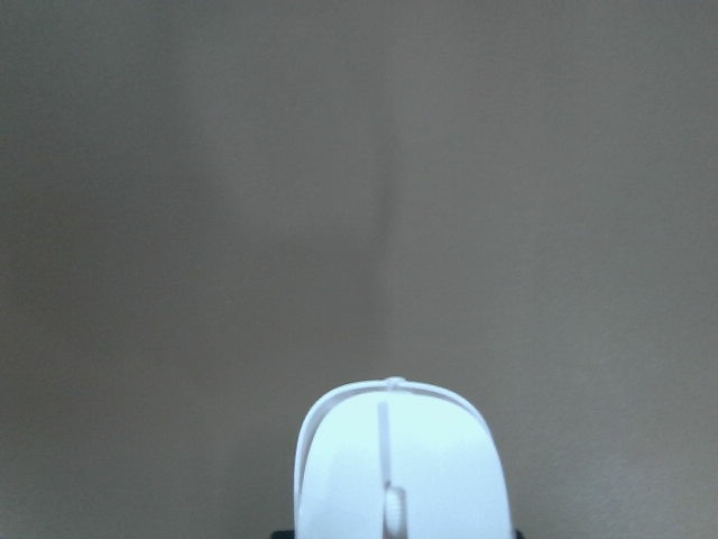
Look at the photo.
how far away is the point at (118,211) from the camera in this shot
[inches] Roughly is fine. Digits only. 9
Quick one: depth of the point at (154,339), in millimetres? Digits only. 238
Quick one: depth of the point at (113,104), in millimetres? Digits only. 227
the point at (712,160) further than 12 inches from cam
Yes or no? no
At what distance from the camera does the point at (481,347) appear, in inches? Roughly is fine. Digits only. 9
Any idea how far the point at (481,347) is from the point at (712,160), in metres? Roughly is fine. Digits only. 0.12
